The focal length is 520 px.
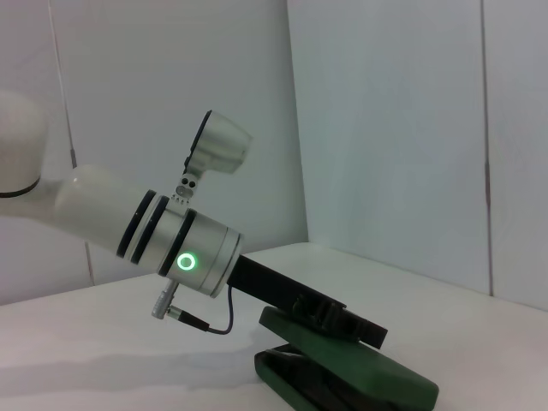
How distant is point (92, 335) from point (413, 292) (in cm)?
38.9

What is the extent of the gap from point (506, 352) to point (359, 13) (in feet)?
1.65

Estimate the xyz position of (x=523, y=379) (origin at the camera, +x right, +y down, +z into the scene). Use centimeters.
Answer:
(20.5, 14.5, 44.0)

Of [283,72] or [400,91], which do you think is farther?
[283,72]

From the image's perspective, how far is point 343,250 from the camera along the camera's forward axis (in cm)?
87.3

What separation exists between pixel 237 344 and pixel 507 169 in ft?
1.15

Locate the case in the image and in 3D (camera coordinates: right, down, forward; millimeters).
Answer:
(367,384), at (60, 122, 357)

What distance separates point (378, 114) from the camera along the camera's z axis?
74.8 centimetres

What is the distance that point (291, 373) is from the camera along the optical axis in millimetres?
445

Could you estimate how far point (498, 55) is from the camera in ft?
1.86

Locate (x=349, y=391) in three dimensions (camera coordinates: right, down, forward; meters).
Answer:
(0.055, 0.146, 0.411)

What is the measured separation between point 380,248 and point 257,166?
273mm

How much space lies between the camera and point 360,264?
79.6cm

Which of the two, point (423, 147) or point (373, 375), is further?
point (423, 147)

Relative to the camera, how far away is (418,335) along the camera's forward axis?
1.757 feet

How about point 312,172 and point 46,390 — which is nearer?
point 46,390

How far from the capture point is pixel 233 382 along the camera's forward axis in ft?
1.51

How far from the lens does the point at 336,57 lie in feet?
2.67
